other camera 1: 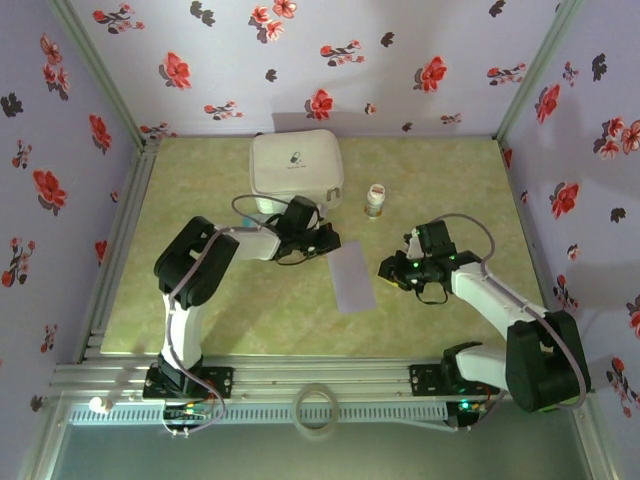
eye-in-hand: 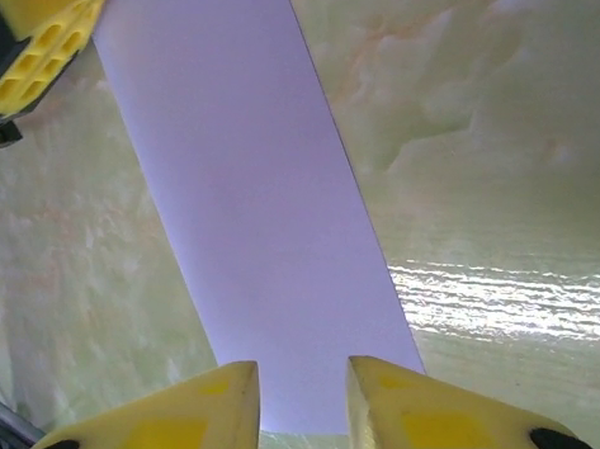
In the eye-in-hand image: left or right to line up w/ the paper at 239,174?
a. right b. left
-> b
